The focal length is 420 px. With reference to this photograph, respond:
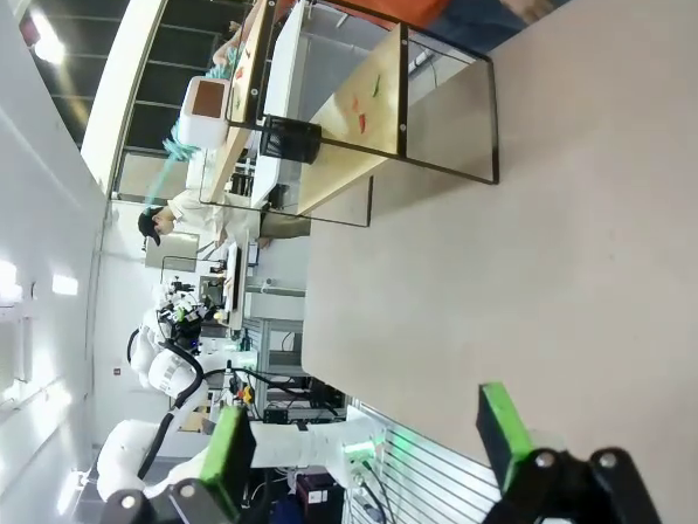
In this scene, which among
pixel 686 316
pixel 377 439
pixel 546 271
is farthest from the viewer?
pixel 377 439

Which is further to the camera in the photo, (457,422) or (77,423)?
(77,423)

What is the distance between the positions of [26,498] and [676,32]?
4.230 meters

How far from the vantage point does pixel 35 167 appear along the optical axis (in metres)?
2.512

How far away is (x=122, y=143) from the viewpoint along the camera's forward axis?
178.96 inches

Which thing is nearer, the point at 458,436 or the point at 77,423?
the point at 458,436

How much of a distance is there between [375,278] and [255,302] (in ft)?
8.687

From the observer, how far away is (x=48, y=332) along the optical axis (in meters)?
3.144

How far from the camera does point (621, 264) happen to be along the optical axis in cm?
35.5

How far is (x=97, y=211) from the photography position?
14.663 ft

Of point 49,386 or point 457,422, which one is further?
point 49,386

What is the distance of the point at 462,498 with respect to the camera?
0.708m

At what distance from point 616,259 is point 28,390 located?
3853 millimetres

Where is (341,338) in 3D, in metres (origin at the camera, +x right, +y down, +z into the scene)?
(-0.017, 0.179, 0.975)

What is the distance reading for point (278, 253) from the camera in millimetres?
3749

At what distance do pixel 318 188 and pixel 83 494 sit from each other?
498.7 centimetres

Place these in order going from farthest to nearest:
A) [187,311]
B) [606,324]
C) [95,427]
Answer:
[95,427] → [187,311] → [606,324]

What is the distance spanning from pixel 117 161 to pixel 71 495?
403.7 cm

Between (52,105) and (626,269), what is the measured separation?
3.584 metres

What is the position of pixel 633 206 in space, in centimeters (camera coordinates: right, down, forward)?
(27.9, -5.7, 34.6)

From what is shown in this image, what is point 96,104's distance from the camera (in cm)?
424.5

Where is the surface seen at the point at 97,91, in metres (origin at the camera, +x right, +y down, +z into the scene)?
(-3.072, -2.103, 4.219)

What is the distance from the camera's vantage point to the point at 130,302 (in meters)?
4.853
